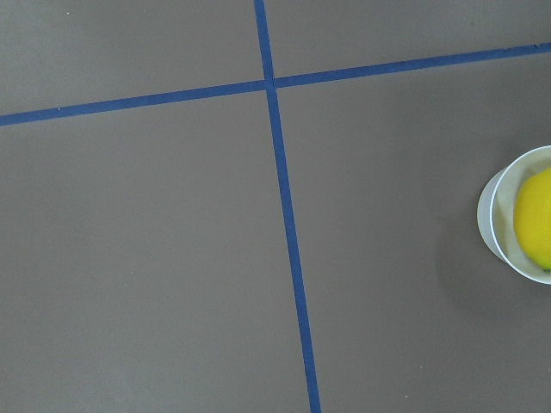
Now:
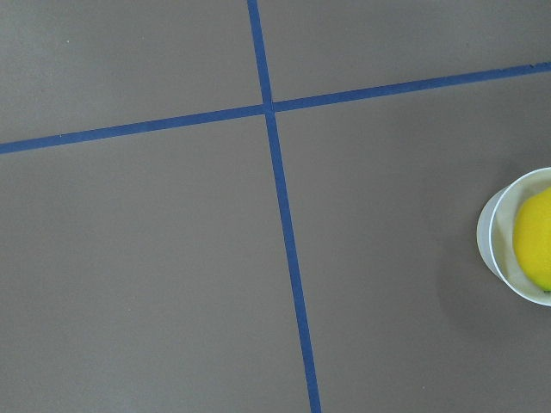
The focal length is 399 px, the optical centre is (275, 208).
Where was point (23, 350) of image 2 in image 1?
[19, 324]
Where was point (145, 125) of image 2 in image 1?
[145, 99]
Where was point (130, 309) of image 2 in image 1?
[128, 284]
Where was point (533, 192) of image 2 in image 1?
[534, 172]
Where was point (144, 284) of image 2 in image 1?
[142, 259]
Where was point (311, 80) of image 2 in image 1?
[313, 56]
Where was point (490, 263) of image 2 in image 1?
[490, 243]
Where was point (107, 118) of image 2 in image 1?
[106, 91]
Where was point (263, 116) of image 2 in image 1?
[264, 92]
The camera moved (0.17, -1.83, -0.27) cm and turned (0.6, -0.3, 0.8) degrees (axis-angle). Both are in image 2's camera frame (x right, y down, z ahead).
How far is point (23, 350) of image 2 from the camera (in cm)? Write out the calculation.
Same point in image 1: (19, 324)
Lens distortion: small
Corrected for the turn = (19, 324) rotated by (-0.6, 0.3, -0.8) degrees = (23, 332)
Disparity in y = 332 − 350 = -18 px
Pixels from centre = 332 − 208 = 124 px
Depth = (focal length × move down − pixels from centre × move ahead) / disparity = (399 × (-1.83) − 124 × (-0.27)) / (-18) = (-730.17 − (-33.48)) / (-18) = -696.69 / (-18) = 38.7 cm
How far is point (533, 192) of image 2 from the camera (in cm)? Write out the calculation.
Same point in image 1: (534, 172)
Lens distortion: small
Corrected for the turn = (534, 172) rotated by (-0.6, 0.3, -0.8) degrees = (536, 172)
Disparity in y = 172 − 192 = -20 px
Pixels from centre = 172 − 208 = -36 px
Depth = (focal length × move down − pixels from centre × move ahead) / disparity = (399 × (-1.83) − (-36) × (-0.27)) / (-20) = (-730.17 − 9.72) / (-20) = -739.89 / (-20) = 37.0 cm
